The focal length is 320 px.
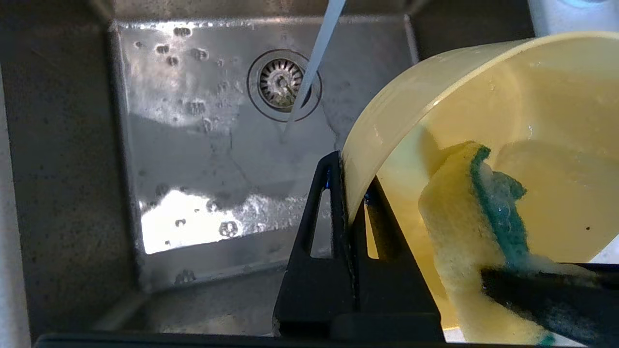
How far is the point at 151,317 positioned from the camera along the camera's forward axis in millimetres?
327

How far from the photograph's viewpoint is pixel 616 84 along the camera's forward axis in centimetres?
11.0

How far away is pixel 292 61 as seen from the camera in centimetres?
46.5

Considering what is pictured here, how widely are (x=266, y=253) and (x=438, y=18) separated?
16.16 inches

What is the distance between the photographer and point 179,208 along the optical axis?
41.3cm

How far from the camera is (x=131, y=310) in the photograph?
13.09 inches

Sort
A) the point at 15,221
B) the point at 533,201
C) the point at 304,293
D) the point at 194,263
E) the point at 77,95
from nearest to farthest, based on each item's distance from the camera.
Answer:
the point at 304,293 → the point at 533,201 → the point at 15,221 → the point at 77,95 → the point at 194,263

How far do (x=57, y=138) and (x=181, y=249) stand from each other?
7.72 inches

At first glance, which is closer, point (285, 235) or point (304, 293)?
point (304, 293)

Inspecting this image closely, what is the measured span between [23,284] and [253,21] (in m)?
0.40

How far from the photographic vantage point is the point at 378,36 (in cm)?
49.1

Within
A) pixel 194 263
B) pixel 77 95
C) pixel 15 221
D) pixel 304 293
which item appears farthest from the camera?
pixel 194 263

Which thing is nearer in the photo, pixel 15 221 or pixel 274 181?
pixel 15 221

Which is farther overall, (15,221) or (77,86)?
(77,86)

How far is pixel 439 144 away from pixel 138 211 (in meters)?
0.38

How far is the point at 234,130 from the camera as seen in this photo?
43.9 centimetres

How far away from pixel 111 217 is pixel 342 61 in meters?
0.38

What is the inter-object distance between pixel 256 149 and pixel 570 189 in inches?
14.39

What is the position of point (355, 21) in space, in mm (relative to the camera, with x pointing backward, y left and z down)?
(-485, -71, -245)

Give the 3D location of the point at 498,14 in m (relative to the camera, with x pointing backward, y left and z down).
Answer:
(-0.357, -0.218, -0.189)

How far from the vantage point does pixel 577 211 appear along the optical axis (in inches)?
5.34

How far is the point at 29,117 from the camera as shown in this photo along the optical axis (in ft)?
0.79

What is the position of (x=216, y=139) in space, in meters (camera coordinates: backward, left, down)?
(-0.433, 0.130, -0.052)
